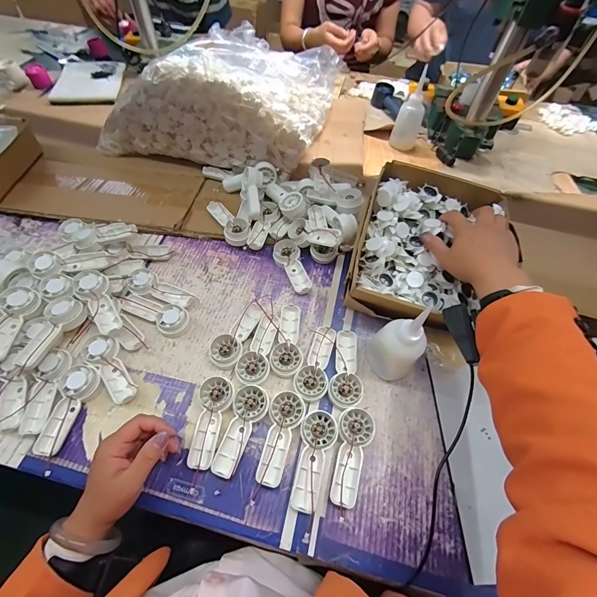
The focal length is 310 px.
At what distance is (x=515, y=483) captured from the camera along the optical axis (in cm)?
24.7

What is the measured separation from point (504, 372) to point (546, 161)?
29.77 inches

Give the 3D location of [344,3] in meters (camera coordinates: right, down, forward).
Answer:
(0.158, -1.025, 1.078)

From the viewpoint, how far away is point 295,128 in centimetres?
69.6

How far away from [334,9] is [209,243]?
3.549 ft

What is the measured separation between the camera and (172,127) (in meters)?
0.634

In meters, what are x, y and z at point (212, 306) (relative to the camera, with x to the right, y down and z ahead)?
(-0.142, 0.013, 0.511)

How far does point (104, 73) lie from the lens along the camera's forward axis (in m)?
0.880

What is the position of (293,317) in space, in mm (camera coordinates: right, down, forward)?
(-8, 30, 492)

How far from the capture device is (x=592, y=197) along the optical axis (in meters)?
0.669

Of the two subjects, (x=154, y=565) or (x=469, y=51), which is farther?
(x=469, y=51)

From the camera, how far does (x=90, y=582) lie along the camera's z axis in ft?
1.017

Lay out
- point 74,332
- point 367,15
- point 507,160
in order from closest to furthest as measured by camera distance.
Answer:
point 74,332 < point 507,160 < point 367,15

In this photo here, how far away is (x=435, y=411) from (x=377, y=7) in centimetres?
136.3

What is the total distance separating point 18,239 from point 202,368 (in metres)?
0.447

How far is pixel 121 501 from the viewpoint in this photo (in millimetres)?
314

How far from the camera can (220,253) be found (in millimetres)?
573

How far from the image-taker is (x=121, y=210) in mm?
607

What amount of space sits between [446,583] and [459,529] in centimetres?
5.4

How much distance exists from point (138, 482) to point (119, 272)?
1.135ft

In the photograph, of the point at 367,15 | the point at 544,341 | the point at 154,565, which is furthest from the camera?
the point at 367,15

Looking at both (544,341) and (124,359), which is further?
(124,359)

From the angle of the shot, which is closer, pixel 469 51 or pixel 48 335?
pixel 48 335
